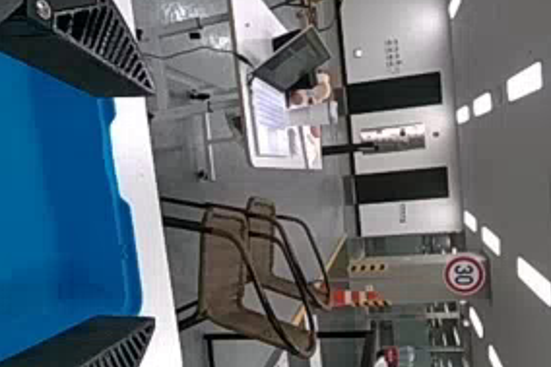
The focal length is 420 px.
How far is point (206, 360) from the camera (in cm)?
234.8
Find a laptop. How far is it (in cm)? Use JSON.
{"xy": [303, 55], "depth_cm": 137.2}
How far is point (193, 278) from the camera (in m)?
2.27
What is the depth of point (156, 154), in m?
2.03
